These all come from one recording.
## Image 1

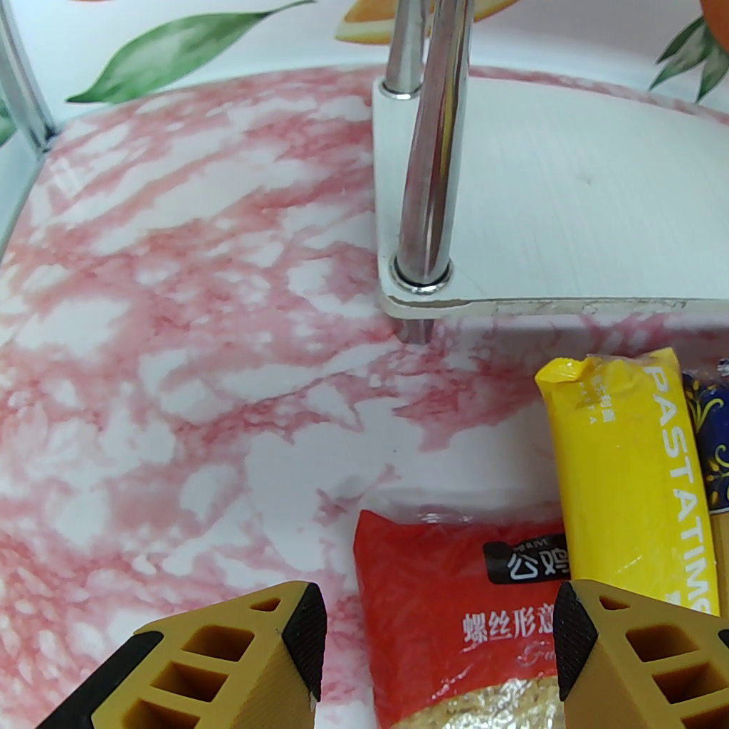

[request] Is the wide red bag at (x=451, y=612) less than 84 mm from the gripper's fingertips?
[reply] no
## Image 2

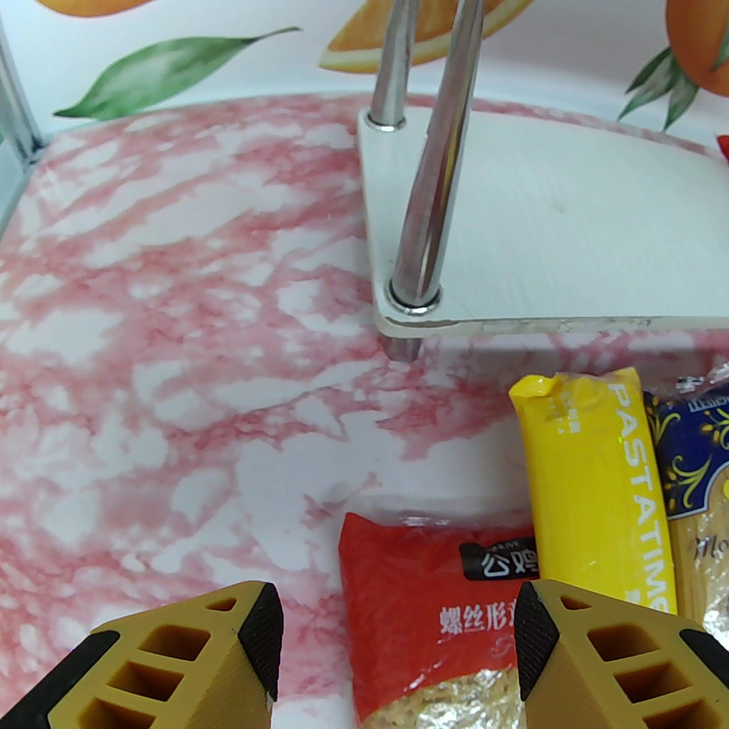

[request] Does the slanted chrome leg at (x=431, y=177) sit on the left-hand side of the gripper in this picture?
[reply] no
